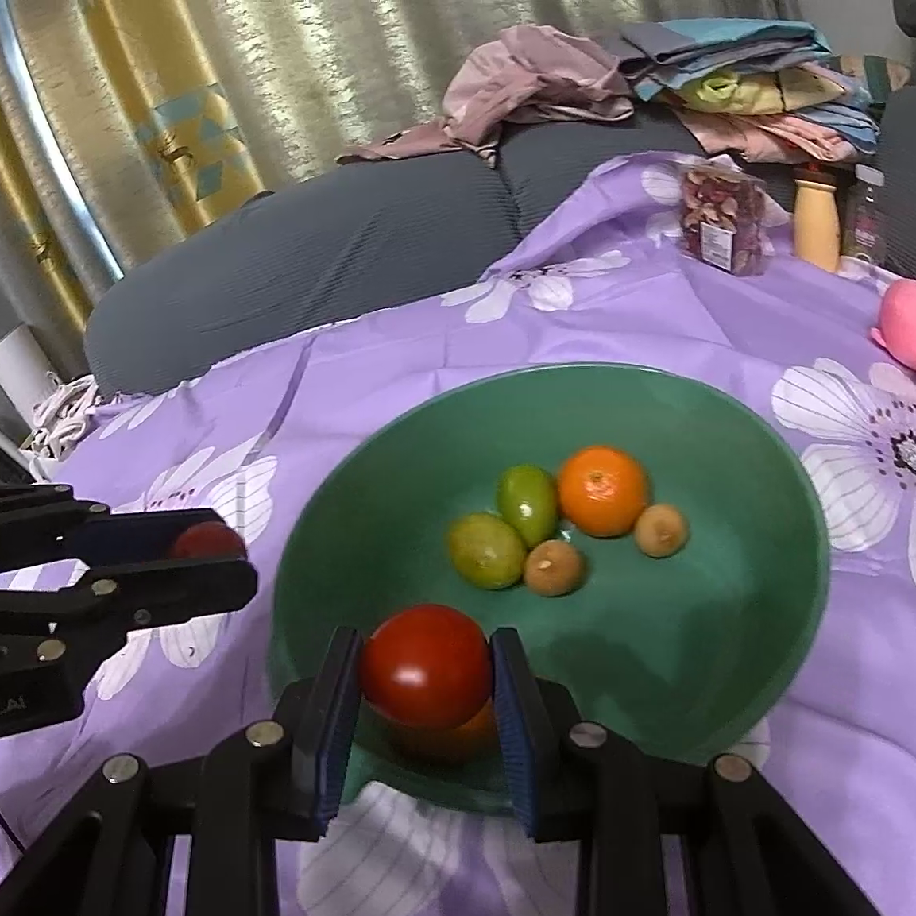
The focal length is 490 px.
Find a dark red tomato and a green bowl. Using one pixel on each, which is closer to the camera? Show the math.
Dark red tomato: at (426, 661), depth ≈ 10.3 cm
Green bowl: at (677, 651), depth ≈ 18.3 cm
Comparison: 10.3 < 18.3
Closer: dark red tomato
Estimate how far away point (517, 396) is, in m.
0.24
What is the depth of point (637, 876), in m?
0.05
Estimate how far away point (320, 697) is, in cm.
8.9
